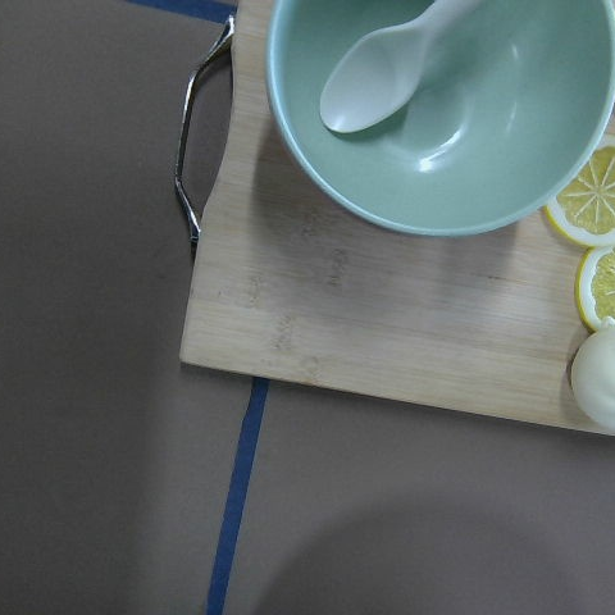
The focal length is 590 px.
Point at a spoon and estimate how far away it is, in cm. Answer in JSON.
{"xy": [372, 82], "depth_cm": 26.5}
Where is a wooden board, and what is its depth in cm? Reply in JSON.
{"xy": [313, 295], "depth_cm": 30.4}
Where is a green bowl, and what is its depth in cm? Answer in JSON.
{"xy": [506, 118], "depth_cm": 26.9}
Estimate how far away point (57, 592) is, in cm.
31.9
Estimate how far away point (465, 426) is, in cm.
32.7
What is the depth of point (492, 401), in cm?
31.9
